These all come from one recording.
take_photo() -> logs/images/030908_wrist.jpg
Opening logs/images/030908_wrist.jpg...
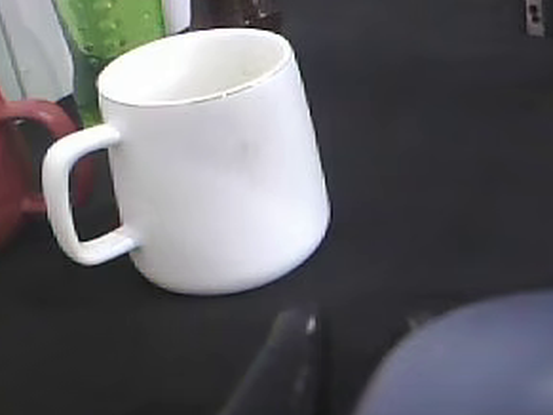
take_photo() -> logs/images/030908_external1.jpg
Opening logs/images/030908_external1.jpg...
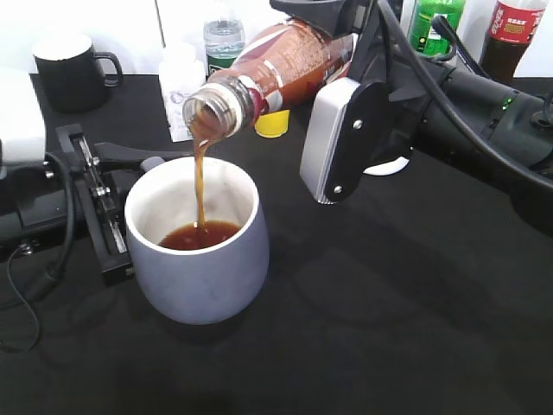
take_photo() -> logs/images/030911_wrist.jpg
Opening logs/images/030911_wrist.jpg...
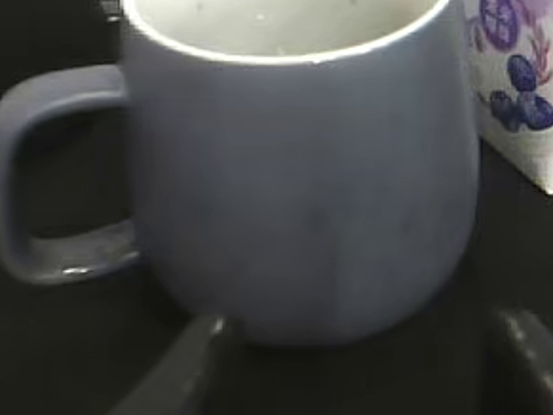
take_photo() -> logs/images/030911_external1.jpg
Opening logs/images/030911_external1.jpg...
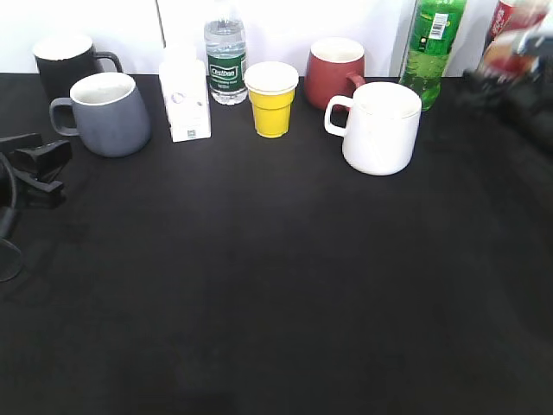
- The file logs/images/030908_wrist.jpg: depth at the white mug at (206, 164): 36 centimetres
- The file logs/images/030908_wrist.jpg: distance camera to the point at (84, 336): 38 centimetres
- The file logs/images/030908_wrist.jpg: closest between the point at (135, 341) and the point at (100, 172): the point at (135, 341)
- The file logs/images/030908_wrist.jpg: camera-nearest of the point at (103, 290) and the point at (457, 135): the point at (103, 290)
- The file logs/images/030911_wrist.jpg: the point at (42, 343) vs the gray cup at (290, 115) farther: the point at (42, 343)
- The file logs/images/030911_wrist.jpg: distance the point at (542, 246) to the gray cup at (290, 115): 10 centimetres
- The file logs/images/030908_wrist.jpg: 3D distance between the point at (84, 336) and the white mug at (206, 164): 8 centimetres
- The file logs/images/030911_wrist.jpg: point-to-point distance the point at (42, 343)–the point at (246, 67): 10 centimetres
